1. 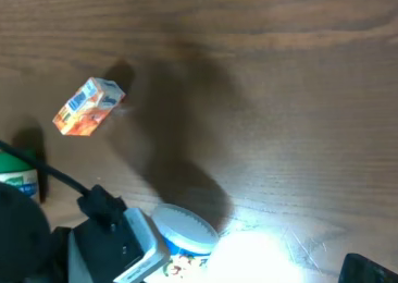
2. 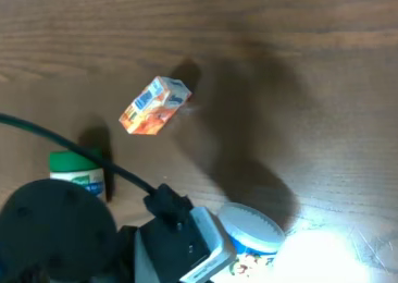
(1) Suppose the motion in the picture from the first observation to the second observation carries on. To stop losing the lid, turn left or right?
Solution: right
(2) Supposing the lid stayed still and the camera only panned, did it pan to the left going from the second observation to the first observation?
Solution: no
